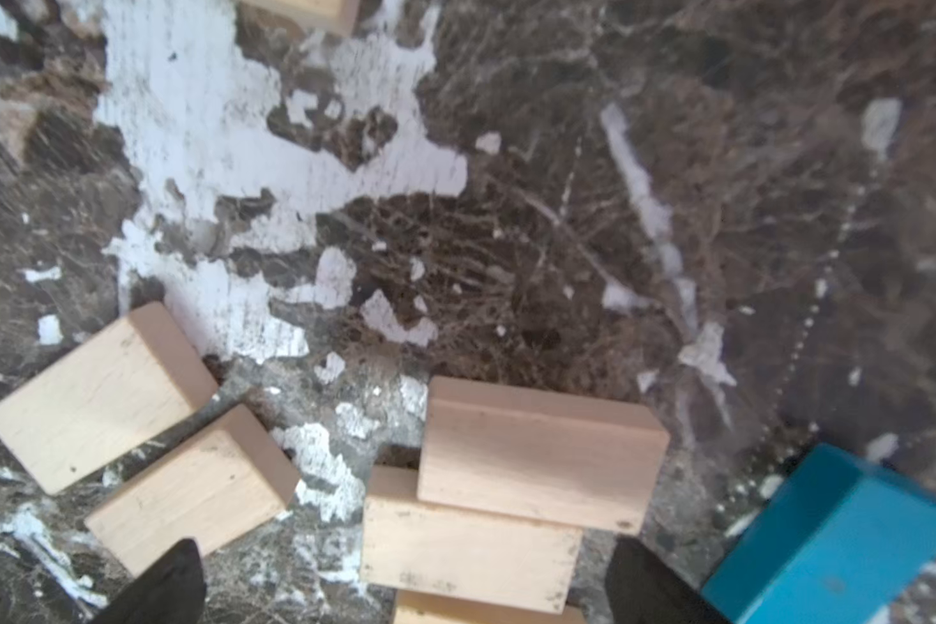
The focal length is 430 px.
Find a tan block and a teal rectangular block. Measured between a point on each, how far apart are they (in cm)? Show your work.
Tan block: at (134, 380), depth ≈ 11.5 cm
Teal rectangular block: at (849, 530), depth ≈ 10.7 cm
Offset in the image plane ≈ 18.6 cm
Depth offset = 11.5 - 10.7 = 0.8 cm
Straight-line distance = sqrt(offset in the image plane^2 + depth offset^2) = sqrt(18.6^2 + 0.8^2) = 18.6 cm
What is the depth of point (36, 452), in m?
0.12
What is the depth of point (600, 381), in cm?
11.8
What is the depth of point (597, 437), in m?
0.11
